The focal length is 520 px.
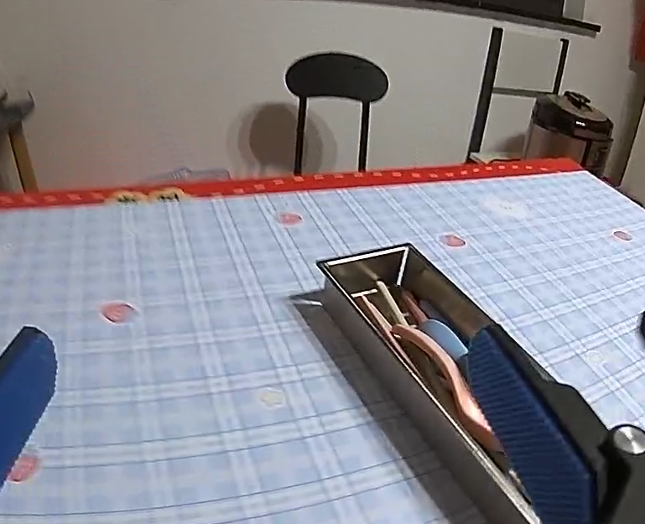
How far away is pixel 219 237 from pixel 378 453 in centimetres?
28.0

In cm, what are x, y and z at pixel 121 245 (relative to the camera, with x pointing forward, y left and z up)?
(47.6, 19.4, 1.3)

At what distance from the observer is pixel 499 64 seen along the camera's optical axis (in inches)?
60.81

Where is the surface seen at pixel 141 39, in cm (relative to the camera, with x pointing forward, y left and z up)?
(111.2, 43.3, 53.2)

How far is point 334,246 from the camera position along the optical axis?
52.6 centimetres

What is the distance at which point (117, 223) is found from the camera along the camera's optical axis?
506 mm

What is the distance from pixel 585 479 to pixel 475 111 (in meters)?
1.70

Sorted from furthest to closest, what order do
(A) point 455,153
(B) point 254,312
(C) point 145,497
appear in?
(A) point 455,153, (B) point 254,312, (C) point 145,497

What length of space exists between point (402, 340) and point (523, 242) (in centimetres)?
27.0

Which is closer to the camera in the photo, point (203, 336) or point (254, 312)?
point (203, 336)

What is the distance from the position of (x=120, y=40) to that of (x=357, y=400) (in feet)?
3.56

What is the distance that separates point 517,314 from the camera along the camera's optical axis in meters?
0.46

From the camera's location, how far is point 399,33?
1.36 meters

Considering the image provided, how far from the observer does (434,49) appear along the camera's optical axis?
1.43 meters

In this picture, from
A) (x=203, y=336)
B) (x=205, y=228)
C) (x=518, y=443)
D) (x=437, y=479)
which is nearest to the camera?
(x=518, y=443)

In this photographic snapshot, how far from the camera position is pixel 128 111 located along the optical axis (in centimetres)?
119.5

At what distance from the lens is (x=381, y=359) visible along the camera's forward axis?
1.212 feet

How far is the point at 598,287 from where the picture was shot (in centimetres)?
51.1

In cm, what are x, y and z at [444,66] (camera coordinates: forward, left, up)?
(147.5, -38.7, 58.4)

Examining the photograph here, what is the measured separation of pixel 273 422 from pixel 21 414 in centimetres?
25.8

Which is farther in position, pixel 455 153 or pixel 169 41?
pixel 455 153

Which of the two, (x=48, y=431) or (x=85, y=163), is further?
(x=85, y=163)

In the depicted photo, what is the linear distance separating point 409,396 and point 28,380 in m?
0.28
